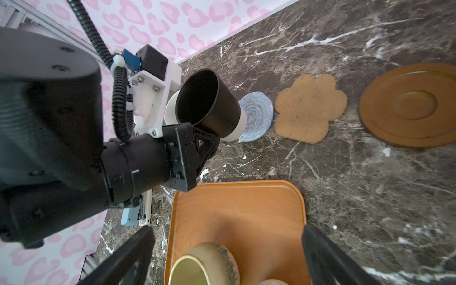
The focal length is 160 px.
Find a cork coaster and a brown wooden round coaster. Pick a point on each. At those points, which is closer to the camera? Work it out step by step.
Cork coaster: pixel (311, 104), depth ≈ 28.3 cm
Brown wooden round coaster: pixel (407, 102), depth ≈ 21.1 cm
Depths: 21.1 < 28.3
Answer: brown wooden round coaster
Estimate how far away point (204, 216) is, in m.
0.35
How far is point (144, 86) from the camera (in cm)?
17.4
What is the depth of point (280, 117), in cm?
31.0
